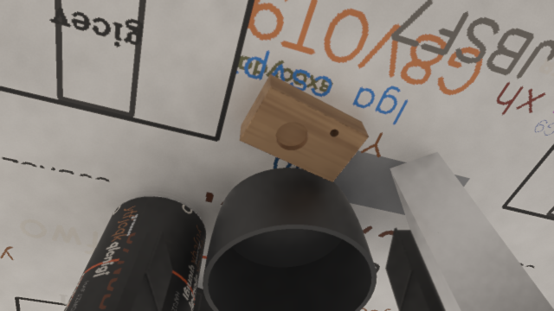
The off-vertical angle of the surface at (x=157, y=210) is 0 deg.
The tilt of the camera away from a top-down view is 33 deg.
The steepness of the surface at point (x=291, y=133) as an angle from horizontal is 0 deg.
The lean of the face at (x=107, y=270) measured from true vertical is 0 deg.
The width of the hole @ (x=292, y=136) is 2 centimetres.
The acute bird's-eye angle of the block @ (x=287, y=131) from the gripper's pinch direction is 30 deg.
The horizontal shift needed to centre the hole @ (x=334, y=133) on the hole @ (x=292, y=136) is 3 centimetres.
